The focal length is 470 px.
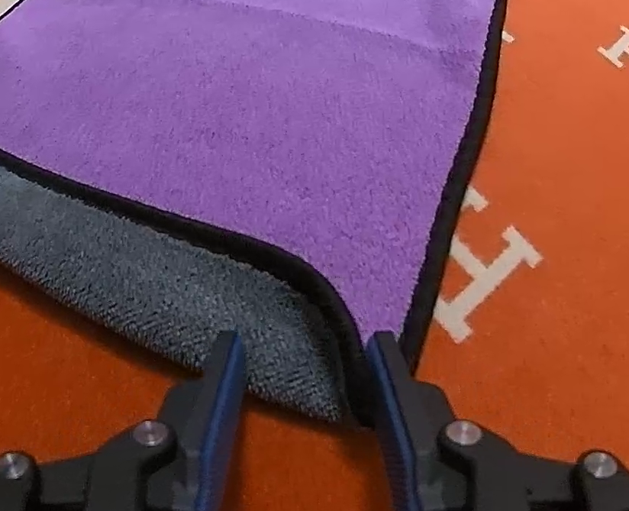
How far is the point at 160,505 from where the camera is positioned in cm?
6.5

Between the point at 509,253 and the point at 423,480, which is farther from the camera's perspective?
the point at 509,253

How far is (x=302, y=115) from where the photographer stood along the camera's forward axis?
176 millimetres

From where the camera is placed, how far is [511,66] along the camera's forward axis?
19.2cm

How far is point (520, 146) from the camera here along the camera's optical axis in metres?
0.172

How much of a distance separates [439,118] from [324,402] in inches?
4.51

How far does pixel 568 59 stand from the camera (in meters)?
0.196

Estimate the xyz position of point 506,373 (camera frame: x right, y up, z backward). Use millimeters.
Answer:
(60, -38, -135)

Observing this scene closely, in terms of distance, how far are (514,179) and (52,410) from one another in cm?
18.6

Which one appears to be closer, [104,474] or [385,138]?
[104,474]

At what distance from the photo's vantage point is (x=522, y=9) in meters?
0.213

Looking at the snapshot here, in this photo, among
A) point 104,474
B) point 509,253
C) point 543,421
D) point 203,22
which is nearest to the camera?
point 104,474

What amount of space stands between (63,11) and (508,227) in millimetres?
264

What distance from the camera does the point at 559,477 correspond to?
0.070 m

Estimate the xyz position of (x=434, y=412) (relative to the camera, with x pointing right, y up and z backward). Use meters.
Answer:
(0.023, -0.031, -0.086)

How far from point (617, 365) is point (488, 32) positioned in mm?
158

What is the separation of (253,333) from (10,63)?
208mm

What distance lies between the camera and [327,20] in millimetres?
201

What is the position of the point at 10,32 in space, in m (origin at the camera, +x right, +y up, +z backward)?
(-0.186, 0.133, -0.216)

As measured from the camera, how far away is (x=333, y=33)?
19.7cm

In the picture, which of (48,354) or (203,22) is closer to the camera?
(48,354)

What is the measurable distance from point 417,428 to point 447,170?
0.351 ft

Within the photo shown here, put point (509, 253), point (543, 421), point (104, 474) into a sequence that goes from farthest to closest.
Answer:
point (509, 253) > point (543, 421) > point (104, 474)
